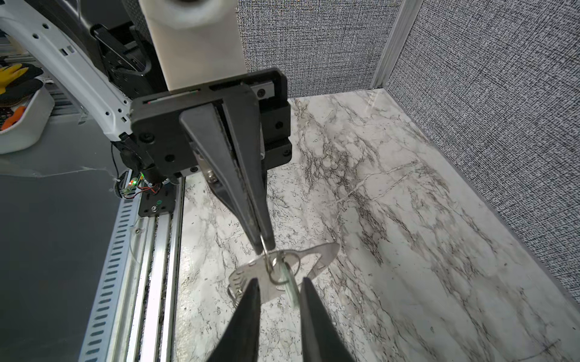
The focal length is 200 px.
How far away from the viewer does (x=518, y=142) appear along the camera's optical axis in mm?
450

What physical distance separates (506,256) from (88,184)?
0.933m

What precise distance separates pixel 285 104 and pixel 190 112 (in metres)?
0.068

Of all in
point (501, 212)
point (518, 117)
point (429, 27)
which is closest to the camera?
point (518, 117)

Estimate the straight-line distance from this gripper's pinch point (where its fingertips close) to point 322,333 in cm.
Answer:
3.5

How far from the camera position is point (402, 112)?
688mm

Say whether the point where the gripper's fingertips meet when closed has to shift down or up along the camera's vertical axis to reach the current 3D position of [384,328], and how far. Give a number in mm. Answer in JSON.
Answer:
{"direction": "down", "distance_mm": 194}

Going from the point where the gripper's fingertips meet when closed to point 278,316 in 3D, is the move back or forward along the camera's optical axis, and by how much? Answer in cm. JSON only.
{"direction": "forward", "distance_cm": 25.1}

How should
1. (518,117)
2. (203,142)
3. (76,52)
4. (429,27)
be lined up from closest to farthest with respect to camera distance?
(203,142)
(76,52)
(518,117)
(429,27)

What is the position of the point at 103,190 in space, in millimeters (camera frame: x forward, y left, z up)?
(475, 417, -37)

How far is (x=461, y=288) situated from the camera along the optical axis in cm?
37.9

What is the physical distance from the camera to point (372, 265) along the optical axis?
15.65 inches

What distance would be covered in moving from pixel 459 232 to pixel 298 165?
38.5 centimetres

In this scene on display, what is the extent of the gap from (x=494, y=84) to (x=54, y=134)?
3.770ft

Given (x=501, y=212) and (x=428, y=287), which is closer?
(x=428, y=287)

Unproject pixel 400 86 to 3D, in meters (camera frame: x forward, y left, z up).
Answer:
(0.735, -0.433, 0.298)

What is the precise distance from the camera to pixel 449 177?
53.1cm

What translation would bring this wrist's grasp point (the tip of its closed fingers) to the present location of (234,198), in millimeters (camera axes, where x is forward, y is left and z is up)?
(4, 22, 39)

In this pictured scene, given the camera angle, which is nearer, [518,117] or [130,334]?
[130,334]

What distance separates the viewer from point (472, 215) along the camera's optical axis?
0.468 metres

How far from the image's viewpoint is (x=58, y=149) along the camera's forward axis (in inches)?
21.28

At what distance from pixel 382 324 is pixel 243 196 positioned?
38.6cm

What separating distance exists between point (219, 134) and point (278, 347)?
13.87 inches

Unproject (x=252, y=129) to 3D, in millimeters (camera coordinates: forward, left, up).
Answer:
(113, 16, 23)

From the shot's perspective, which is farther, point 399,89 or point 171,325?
point 399,89

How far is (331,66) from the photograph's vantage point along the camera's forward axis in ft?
2.428

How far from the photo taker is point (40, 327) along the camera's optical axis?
0.326 metres
